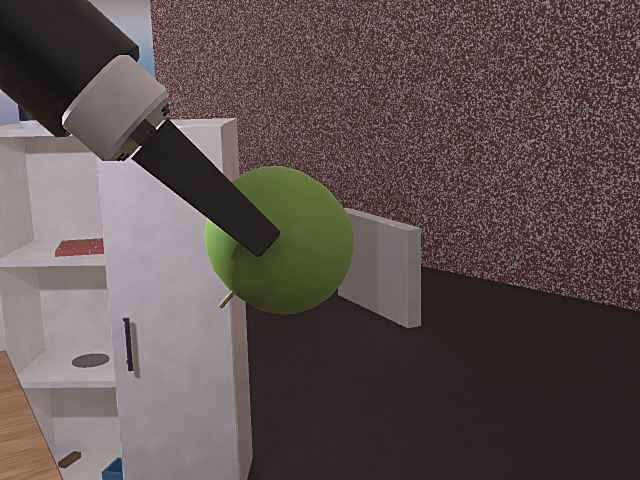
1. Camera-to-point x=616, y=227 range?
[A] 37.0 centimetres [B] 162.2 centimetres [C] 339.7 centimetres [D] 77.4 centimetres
[C]
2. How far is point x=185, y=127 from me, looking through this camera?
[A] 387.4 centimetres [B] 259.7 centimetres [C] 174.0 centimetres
[C]
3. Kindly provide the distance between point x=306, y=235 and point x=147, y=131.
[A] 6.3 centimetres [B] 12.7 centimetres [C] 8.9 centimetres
[C]
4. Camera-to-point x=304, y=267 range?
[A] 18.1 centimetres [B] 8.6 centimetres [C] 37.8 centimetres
[C]
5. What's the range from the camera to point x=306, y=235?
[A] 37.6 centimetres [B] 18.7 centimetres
[A]
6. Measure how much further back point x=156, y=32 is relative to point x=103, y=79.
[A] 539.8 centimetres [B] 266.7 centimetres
[A]
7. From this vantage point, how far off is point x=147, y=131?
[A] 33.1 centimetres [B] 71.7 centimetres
[A]
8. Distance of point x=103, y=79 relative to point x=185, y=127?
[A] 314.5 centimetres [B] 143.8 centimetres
[B]
